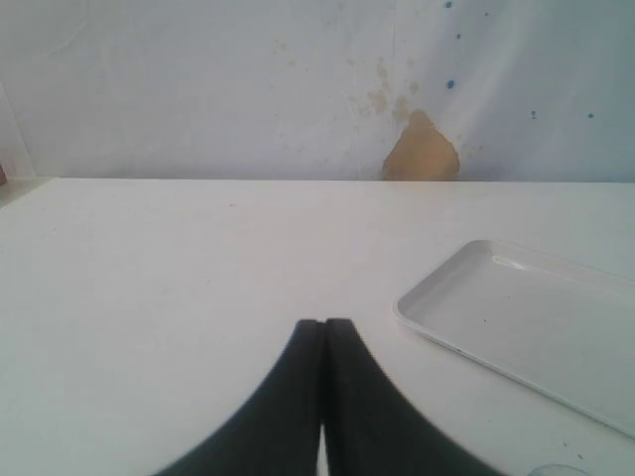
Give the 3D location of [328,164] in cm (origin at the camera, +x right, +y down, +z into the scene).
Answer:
(2.0, -7.8, 72.6)

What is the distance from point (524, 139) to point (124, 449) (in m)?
0.584

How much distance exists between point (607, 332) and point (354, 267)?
23.0cm

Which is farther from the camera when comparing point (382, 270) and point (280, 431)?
point (382, 270)

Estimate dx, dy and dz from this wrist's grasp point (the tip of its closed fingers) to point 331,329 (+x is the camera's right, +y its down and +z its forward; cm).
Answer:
(0.2, -0.6, -1.0)

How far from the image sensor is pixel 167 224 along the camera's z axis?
63.1 centimetres

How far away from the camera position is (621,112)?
2.034 ft

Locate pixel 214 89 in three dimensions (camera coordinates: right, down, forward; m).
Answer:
(-0.144, -0.181, 0.700)

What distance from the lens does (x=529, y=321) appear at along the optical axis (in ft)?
1.382

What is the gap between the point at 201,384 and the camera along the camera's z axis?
0.377 m

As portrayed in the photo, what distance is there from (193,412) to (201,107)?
1.565ft

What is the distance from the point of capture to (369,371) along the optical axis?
9.0 centimetres

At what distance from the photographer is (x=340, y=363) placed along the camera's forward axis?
0.093m

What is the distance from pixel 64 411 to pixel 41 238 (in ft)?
1.051

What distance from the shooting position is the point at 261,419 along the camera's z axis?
7.4 centimetres

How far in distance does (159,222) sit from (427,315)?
373 millimetres

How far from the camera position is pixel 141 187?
749mm

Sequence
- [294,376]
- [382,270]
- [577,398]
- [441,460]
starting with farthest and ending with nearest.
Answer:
[382,270], [577,398], [294,376], [441,460]

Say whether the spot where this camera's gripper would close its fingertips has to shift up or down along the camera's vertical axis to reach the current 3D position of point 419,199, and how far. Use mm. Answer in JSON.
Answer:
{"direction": "up", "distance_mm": 54}

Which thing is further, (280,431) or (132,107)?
(132,107)

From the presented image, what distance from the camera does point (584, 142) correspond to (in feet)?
2.123

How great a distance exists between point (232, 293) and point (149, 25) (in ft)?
1.346

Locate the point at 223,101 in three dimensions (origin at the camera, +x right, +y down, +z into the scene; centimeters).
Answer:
(-13.3, -16.5, 70.6)

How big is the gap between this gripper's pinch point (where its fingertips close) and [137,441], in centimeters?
27.4

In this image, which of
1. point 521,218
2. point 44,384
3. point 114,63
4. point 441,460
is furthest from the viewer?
point 114,63

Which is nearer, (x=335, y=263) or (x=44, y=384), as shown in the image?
(x=44, y=384)

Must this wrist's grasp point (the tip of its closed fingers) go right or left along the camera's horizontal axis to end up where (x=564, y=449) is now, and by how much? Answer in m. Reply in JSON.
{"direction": "right", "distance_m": 0.156}
